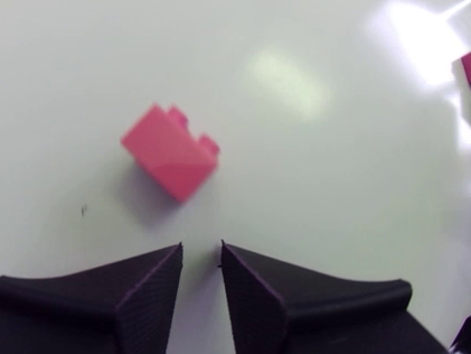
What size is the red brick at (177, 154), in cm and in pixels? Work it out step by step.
Actual span: about 3.2 cm
Edges: (139, 119), (205, 180)
Span in the image = sqrt((205 - 139)^2 + (180 - 119)^2) = 90 px
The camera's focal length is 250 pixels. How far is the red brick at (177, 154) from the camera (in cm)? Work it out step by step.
Distance from the camera = focal length * actual span / span in the image = 250 * 3.2 / 90 = 8.9 cm
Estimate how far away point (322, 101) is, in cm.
11.9
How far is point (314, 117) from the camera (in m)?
0.119
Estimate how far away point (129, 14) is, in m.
0.120
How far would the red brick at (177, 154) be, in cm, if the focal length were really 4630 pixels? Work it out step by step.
Distance from the camera = focal length * actual span / span in the image = 4630 * 3.2 / 90 = 164.6 cm
